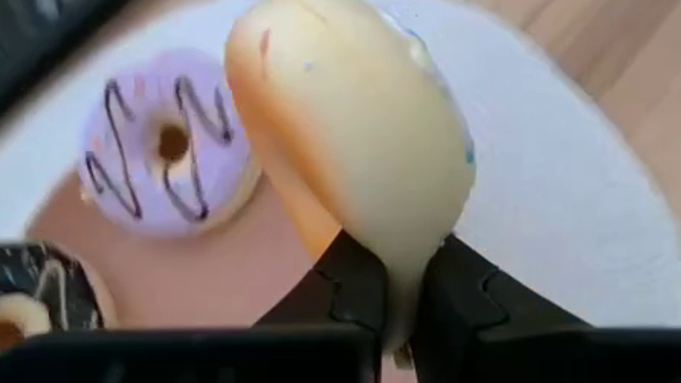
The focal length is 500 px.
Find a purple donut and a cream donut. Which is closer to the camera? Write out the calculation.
Purple donut: at (171, 153), depth: about 22.1 cm
Cream donut: at (358, 131), depth: about 8.8 cm
Compare the depths: 8.8 < 22.1
Closer to the camera: cream donut
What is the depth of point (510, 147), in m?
0.219
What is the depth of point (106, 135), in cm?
21.5
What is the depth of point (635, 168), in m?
0.204
